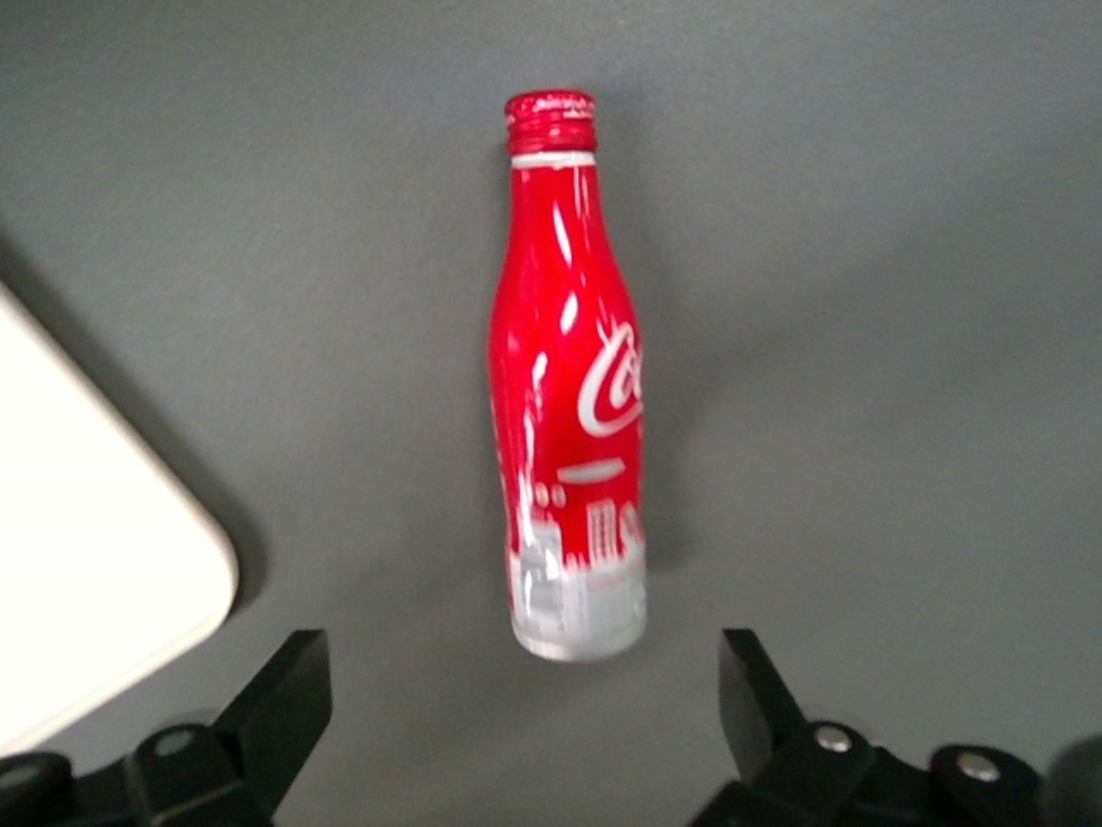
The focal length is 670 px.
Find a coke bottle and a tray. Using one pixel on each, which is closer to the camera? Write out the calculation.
Coke bottle: pixel (569, 378), depth ≈ 19.2 cm
Tray: pixel (88, 552), depth ≈ 25.9 cm
Compare the depths: 19.2 < 25.9
Closer to the camera: coke bottle
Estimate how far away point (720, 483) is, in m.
0.265
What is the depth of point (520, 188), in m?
0.195
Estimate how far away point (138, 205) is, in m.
0.230
